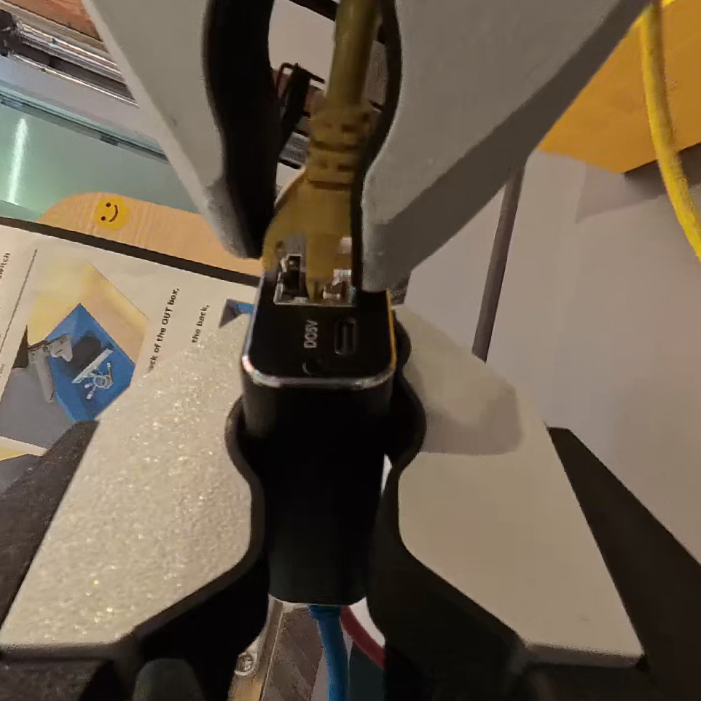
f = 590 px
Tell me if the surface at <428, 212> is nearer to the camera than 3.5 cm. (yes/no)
no
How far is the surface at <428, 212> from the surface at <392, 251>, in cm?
0.8 cm
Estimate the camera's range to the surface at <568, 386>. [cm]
36.8 cm
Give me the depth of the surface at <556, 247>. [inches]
16.5 in
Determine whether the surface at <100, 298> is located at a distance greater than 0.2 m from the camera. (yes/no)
yes
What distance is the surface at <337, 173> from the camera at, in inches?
3.3 in
